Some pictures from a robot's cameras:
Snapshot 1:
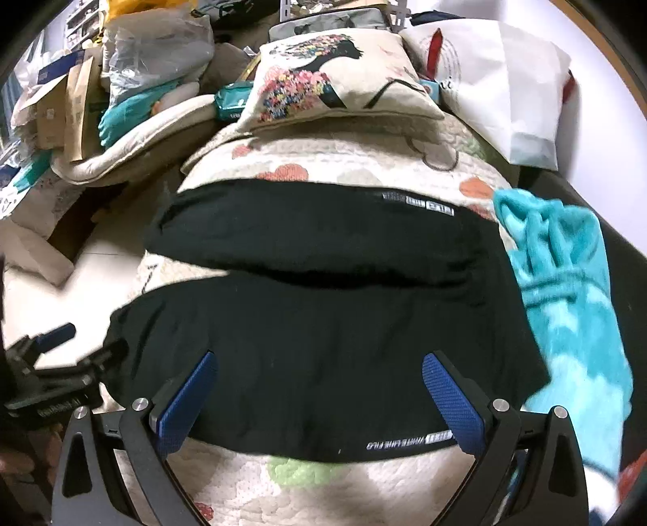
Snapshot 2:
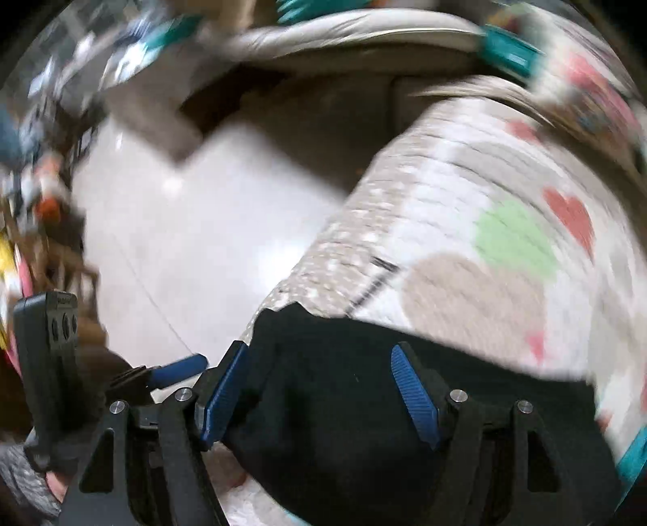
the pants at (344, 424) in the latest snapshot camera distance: 142mm
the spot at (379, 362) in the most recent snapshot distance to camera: 163mm
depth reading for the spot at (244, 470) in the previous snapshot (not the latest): 176mm
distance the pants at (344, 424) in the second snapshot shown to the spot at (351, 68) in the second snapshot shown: 500mm
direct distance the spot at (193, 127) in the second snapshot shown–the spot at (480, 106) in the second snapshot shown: 890mm
